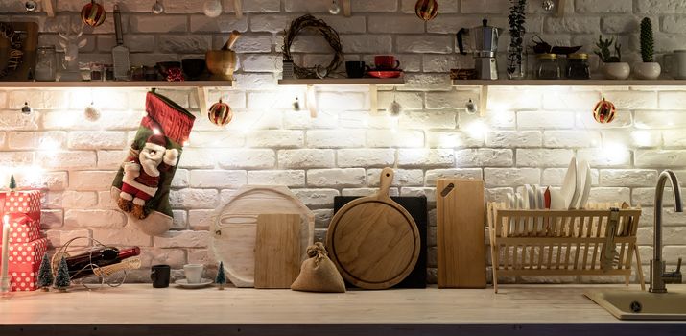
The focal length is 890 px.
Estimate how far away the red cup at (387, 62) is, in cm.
345.0
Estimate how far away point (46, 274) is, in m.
3.480
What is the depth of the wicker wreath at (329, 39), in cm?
362.7
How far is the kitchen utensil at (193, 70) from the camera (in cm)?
350.4
